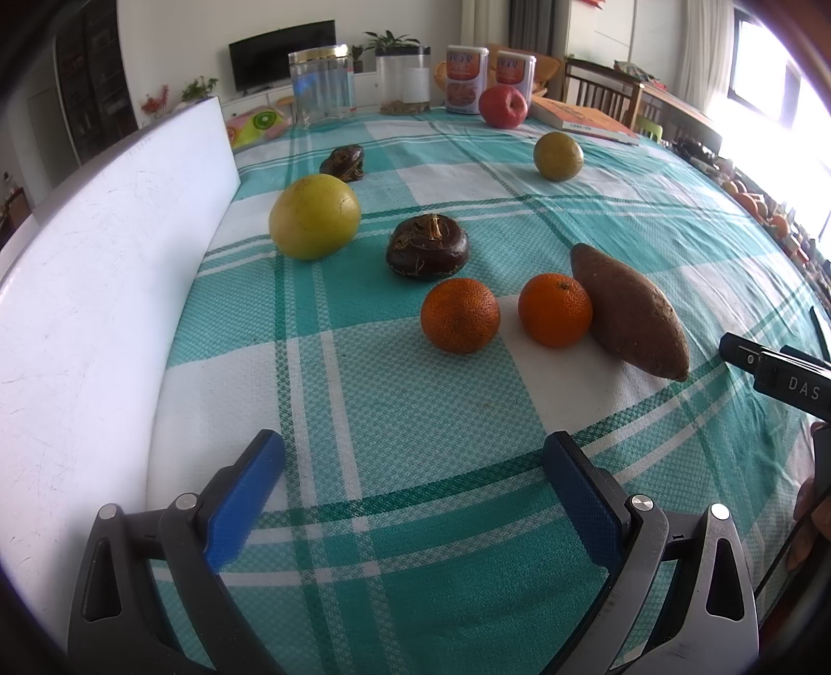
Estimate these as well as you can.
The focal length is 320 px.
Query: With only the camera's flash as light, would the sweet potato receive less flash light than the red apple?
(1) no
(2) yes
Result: 1
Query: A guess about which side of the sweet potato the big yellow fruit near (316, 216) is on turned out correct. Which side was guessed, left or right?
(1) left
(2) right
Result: 1
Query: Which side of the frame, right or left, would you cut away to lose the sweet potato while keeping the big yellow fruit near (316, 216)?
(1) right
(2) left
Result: 1
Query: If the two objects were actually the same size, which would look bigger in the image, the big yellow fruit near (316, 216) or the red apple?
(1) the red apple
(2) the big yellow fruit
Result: 2
